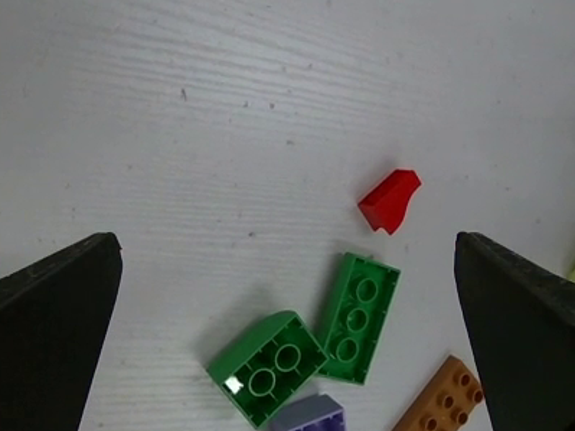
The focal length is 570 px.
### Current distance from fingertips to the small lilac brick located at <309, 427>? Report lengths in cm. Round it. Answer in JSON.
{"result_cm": 16}

